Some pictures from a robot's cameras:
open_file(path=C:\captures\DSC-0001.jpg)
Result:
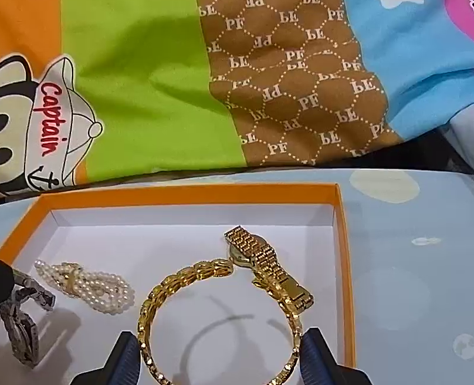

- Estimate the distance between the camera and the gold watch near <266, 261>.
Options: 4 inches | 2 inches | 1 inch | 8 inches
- 8 inches
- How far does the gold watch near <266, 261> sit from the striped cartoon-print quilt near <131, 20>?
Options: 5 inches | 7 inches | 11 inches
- 11 inches
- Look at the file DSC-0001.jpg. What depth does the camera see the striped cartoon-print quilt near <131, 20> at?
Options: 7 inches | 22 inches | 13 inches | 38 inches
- 13 inches
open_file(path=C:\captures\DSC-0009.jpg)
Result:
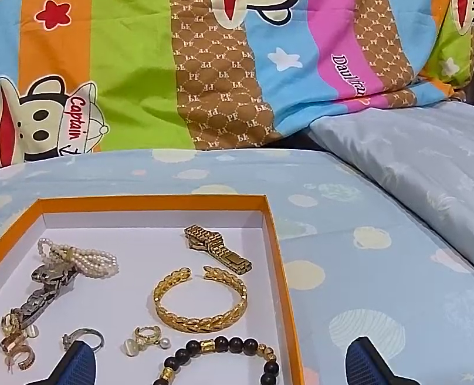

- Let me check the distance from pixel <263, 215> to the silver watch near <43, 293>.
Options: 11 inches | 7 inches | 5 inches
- 7 inches
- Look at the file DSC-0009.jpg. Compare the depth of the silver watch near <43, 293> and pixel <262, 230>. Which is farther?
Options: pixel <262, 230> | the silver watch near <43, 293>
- pixel <262, 230>
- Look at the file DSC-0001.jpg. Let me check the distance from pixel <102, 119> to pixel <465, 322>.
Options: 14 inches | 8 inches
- 14 inches
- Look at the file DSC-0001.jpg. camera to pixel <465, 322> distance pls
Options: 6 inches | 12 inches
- 6 inches
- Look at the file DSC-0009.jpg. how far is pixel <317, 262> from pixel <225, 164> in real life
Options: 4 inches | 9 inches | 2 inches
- 9 inches
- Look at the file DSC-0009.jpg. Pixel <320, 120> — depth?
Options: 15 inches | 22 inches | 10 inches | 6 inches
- 22 inches
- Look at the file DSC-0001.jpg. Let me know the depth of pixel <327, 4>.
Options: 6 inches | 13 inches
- 13 inches
